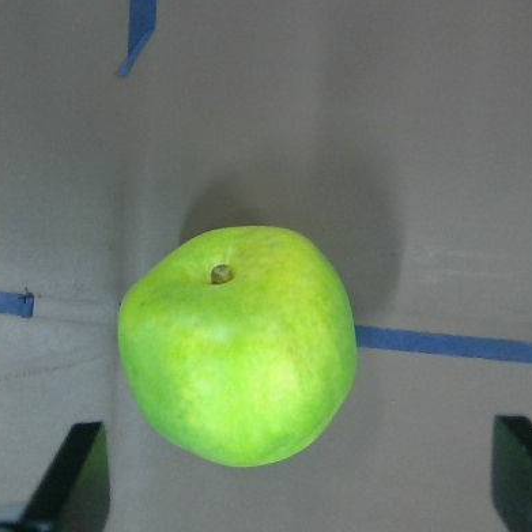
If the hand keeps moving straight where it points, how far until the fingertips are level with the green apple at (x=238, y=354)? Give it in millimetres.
The gripper's remaining advance to be level with the green apple at (x=238, y=354) is 44 mm.
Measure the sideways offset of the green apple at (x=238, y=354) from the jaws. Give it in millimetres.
Compared with the fingertips, the green apple at (x=238, y=354) sits off to the side by 15 mm left.
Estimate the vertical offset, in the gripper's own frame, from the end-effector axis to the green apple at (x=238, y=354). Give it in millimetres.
Aligning the fingers with the green apple at (x=238, y=354), as seen in the wrist camera, takes a vertical move of 5 mm up.
